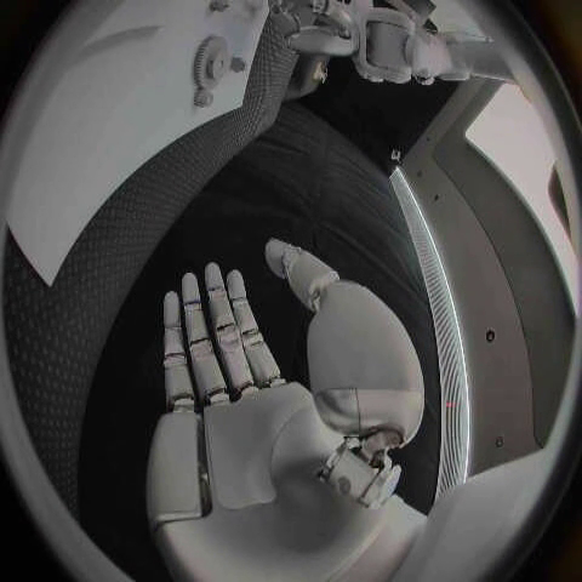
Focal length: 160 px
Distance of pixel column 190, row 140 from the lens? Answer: Roughly 17.5 centimeters from the viewpoint.
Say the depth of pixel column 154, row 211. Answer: It's 17.4 centimeters away.
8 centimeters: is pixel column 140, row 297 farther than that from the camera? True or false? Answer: True
